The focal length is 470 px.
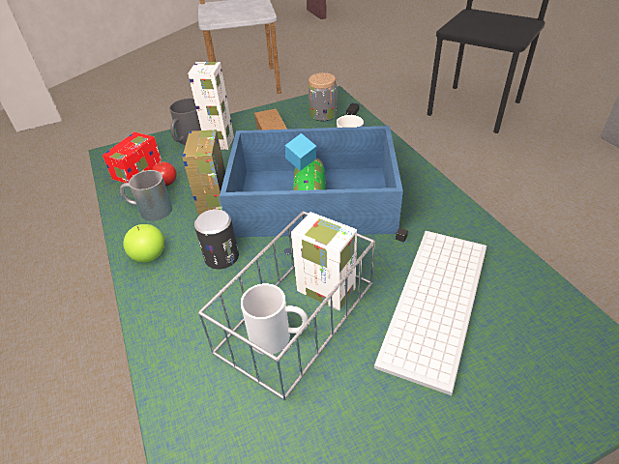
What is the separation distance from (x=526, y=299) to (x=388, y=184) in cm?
39.6

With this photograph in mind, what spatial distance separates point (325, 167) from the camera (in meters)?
1.221

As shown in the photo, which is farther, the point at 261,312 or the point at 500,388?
the point at 261,312

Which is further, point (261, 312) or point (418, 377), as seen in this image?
point (261, 312)

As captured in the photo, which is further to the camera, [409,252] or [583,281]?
[583,281]

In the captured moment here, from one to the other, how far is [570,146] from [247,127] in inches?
70.28

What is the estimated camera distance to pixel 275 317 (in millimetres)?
764

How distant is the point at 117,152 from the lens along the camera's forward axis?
1.197 meters

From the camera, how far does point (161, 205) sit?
1092 mm

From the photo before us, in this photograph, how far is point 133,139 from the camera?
1239mm

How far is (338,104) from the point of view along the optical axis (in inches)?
58.43

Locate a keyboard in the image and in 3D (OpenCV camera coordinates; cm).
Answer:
(433, 313), at (22.8, 15.0, 85.3)

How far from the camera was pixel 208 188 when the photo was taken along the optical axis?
1.066m

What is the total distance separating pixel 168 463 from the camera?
27.46 inches

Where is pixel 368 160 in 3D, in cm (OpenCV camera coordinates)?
(15.4, -18.4, 120.4)

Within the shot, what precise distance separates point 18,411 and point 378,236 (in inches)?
49.68

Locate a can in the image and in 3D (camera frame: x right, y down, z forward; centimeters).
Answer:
[217,239], at (-18.2, 1.4, 92.1)

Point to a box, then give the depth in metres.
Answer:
[324, 258], 0.813 metres

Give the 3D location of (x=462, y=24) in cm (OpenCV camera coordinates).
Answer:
(79.1, -107.0, 240.5)

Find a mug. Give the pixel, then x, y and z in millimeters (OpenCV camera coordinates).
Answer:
(272, 326), at (-62, 157, 774)

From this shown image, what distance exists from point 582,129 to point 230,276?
7.531ft
